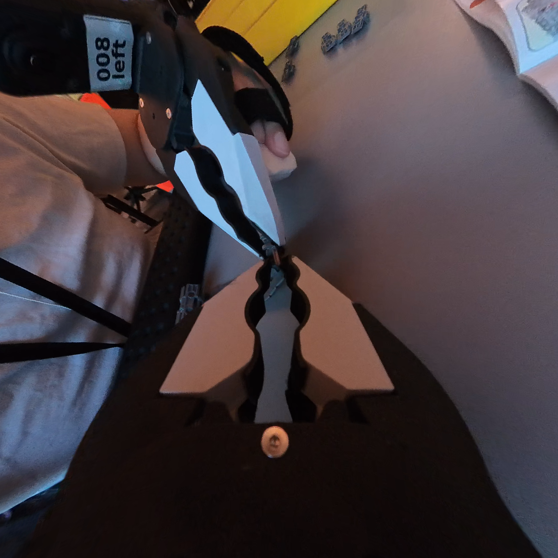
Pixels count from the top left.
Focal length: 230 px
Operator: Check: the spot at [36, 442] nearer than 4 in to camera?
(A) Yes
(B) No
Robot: (B)
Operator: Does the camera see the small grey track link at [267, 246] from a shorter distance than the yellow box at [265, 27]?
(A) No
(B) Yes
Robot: (B)
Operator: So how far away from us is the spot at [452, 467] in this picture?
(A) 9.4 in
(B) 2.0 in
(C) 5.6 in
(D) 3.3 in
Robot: (B)
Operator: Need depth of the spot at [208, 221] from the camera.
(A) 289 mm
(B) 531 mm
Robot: (A)
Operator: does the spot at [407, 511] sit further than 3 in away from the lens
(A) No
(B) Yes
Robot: (A)
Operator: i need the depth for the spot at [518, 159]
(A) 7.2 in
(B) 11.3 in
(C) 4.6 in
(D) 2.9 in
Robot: (C)
